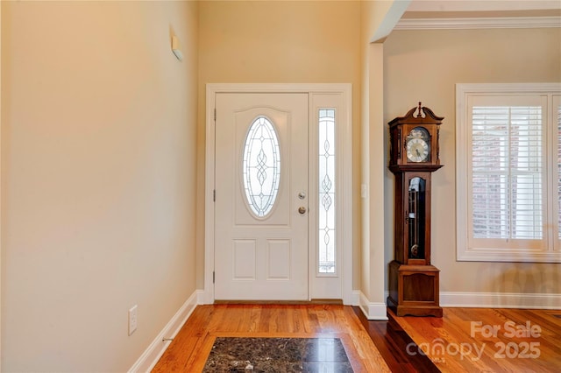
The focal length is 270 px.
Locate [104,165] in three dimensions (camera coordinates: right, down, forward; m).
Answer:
(-0.83, -0.10, 1.27)

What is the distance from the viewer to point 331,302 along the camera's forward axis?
269 centimetres

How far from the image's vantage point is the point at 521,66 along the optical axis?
2.71 m

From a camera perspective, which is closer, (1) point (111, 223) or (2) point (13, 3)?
(2) point (13, 3)

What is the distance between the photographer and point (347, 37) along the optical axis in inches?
106

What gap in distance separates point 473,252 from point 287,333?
2.01 meters

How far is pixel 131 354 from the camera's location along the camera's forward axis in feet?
4.93

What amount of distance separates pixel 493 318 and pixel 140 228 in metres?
3.03

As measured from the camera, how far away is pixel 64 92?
1.04 meters

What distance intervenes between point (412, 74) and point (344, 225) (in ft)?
5.50

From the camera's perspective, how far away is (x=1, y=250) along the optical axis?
805 millimetres

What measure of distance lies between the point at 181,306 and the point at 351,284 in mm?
1595

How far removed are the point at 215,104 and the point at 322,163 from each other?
48.8 inches

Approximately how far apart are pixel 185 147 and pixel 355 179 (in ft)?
5.41

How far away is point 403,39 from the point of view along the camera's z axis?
107 inches

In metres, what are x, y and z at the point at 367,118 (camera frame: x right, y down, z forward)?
(0.80, -0.63, 2.47)

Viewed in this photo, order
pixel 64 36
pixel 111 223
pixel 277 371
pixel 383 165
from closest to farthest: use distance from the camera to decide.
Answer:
1. pixel 64 36
2. pixel 111 223
3. pixel 277 371
4. pixel 383 165

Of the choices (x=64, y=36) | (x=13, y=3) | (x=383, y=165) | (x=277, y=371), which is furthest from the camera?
(x=383, y=165)

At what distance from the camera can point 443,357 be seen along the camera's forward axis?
1838 millimetres

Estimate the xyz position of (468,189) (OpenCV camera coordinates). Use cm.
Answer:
(188, 3, 268)

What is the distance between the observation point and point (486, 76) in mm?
2713

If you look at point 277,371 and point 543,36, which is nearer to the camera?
point 277,371

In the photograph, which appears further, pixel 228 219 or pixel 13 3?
pixel 228 219
